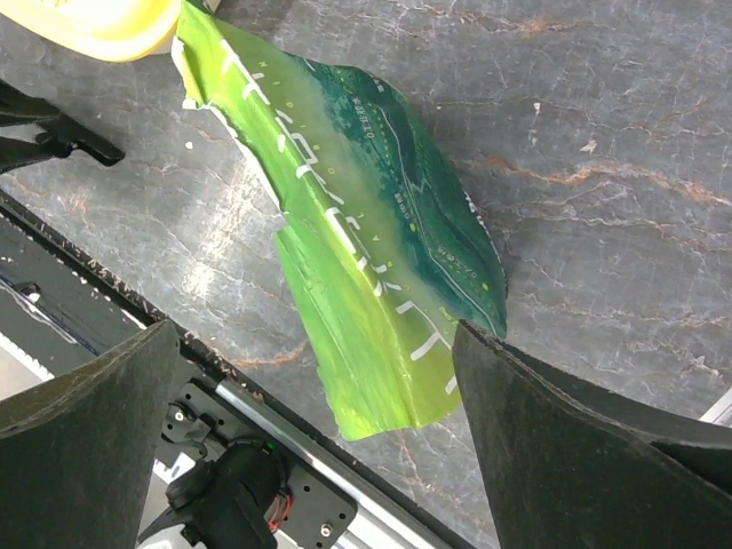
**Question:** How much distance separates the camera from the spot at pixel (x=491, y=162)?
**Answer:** 38.8 centimeters

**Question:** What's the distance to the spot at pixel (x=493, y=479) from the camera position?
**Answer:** 12.0 centimeters

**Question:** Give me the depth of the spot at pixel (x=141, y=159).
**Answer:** 43.9 centimeters

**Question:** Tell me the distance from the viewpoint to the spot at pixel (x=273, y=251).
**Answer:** 43.0 centimeters

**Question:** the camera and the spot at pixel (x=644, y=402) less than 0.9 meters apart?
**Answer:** Yep

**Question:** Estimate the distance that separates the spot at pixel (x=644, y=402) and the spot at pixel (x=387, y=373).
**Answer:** 28.3 centimeters

